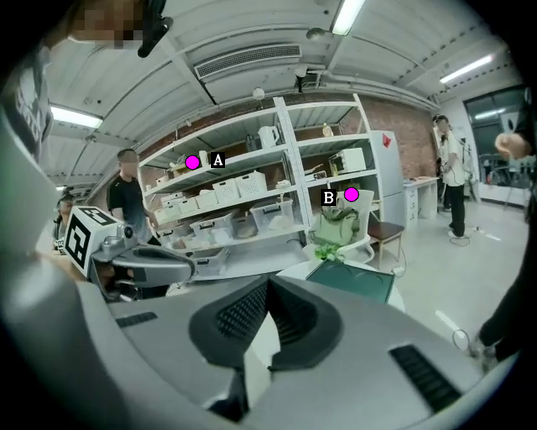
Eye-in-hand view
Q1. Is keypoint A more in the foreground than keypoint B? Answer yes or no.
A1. No

